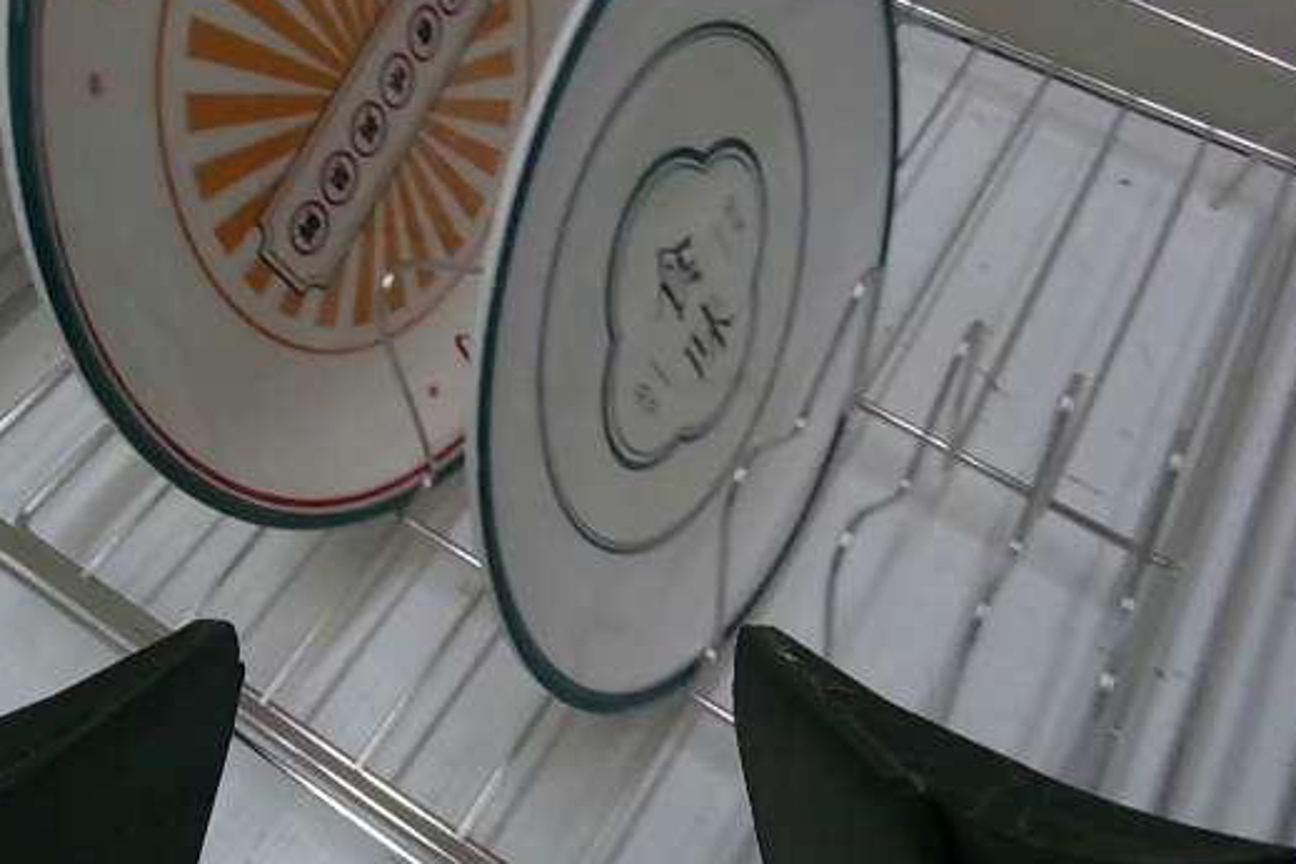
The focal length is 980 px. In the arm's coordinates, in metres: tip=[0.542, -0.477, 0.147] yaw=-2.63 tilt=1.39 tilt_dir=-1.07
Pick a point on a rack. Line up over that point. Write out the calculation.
Rack: pixel (1084, 428)
Spot straight below the gripper: (470, 828)
Error right in the image ~ 0.201 m
Error up in the image ~ 0.134 m
Image right, in the arm's axes = (cos(yaw), sin(yaw)) = (cos(-2.63), sin(-2.63)) = (-0.872, -0.490)
Image up, in the arm's axes = (-sin(yaw), cos(yaw)) = (0.490, -0.872)
Move = error right * image right + error up * image up = 0.201 * (-0.872, -0.490) + 0.134 * (0.490, -0.872) = (-0.110, -0.215) m
Goal = tip + move = (0.542, -0.477) + (-0.110, -0.215) = (0.432, -0.692) m
Length of the move = sqrt((-0.110)**2 + (-0.215)**2) = 0.242 m
Lined up to begin with (within 0.02 m)? 0.242 >= 0.02, so no
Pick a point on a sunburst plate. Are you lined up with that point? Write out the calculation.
Sunburst plate: pixel (273, 178)
Spot straight below the gripper: (470, 828)
Error right in the image ~ -0.047 m
Error up in the image ~ 0.112 m
Image right, in the arm's axes = (cos(yaw), sin(yaw)) = (cos(-2.63), sin(-2.63)) = (-0.872, -0.490)
Image up, in the arm's axes = (-sin(yaw), cos(yaw)) = (0.490, -0.872)
Move = error right * image right + error up * image up = -0.047 * (-0.872, -0.490) + 0.112 * (0.490, -0.872) = (0.096, -0.075) m
Goal = tip + move = (0.542, -0.477) + (0.096, -0.075) = (0.638, -0.552) m
Length of the move = sqrt(0.096**2 + (-0.075)**2) = 0.122 m
Lined up (within 0.02 m)? 0.122 >= 0.02, so no
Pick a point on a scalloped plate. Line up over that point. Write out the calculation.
Scalloped plate: pixel (697, 303)
Spot straight below the gripper: (470, 828)
Error right in the image ~ 0.047 m
Error up in the image ~ 0.095 m
Image right, in the arm's axes = (cos(yaw), sin(yaw)) = (cos(-2.63), sin(-2.63)) = (-0.872, -0.490)
Image up, in the arm's axes = (-sin(yaw), cos(yaw)) = (0.490, -0.872)
Move = error right * image right + error up * image up = 0.047 * (-0.872, -0.490) + 0.095 * (0.490, -0.872) = (0.006, -0.106) m
Goal = tip + move = (0.542, -0.477) + (0.006, -0.106) = (0.548, -0.583) m
Length of the move = sqrt(0.006**2 + (-0.106)**2) = 0.106 m
Lined up to begin with (within 0.02 m)? 0.106 >= 0.02, so no
